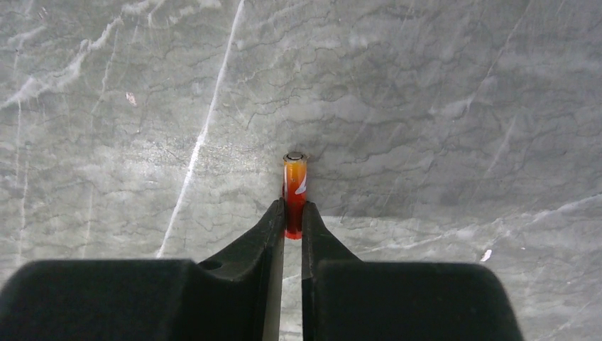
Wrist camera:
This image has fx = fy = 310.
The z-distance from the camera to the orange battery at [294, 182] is 0.136 metres.
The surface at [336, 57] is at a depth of 0.121 metres.
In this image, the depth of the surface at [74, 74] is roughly 0.130 metres.
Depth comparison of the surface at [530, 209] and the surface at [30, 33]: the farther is the surface at [530, 209].
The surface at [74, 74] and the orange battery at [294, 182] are 0.104 metres apart.
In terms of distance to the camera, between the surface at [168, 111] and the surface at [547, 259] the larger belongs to the surface at [547, 259].
